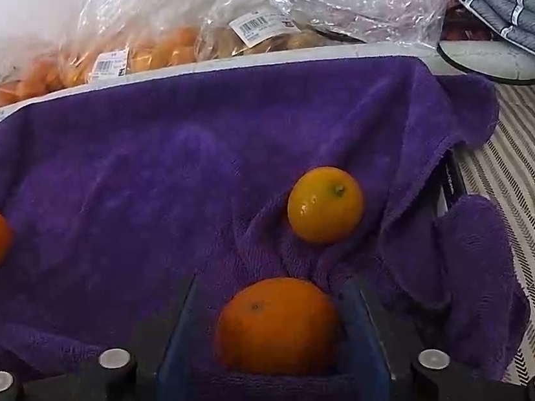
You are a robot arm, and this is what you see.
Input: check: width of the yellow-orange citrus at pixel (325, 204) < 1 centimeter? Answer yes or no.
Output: no
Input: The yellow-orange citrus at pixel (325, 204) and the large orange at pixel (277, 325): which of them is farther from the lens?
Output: the yellow-orange citrus
